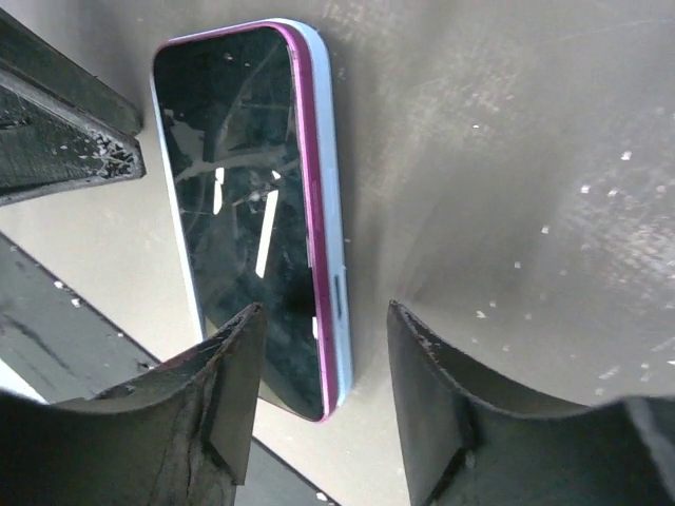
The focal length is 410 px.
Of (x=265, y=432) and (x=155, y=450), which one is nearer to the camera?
(x=155, y=450)

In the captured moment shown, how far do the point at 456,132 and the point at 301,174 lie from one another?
50 millimetres

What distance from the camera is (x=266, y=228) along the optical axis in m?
0.144

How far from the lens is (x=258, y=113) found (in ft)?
0.428

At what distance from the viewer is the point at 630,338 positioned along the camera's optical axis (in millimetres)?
126

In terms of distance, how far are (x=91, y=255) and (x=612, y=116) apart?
251 millimetres

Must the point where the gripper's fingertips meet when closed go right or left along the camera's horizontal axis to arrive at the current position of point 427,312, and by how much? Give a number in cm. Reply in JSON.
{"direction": "right", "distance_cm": 3.7}

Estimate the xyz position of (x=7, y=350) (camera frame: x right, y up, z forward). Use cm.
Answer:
(-24.8, -7.1, 30.8)

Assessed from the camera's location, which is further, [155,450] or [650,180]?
[650,180]

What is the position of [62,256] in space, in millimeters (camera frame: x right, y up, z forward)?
(-167, 0, 248)

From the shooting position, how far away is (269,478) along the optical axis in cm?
22.4

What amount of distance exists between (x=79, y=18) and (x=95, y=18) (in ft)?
0.034

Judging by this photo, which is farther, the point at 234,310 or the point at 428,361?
the point at 234,310

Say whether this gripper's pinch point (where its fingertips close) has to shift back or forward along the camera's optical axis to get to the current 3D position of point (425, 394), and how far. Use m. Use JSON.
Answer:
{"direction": "back", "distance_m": 0.060}

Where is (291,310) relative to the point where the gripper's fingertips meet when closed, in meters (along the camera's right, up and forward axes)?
(-0.013, 0.001, 0.001)

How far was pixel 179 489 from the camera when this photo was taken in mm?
68

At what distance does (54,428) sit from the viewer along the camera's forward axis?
0.131 feet

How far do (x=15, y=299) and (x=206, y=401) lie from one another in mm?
288

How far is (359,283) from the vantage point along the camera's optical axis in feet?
0.531

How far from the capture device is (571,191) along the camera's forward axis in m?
0.120

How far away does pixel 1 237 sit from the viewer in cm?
27.1

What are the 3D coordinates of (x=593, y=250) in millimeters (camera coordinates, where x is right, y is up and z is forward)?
(77, 2, 122)

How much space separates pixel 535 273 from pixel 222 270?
11.2 cm

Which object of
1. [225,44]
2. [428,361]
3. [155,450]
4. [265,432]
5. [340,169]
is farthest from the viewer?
[265,432]

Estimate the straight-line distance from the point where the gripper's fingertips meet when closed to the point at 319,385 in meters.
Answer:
0.029

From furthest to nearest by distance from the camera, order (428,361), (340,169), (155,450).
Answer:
(340,169) → (428,361) → (155,450)

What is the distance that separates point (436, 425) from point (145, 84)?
178 mm
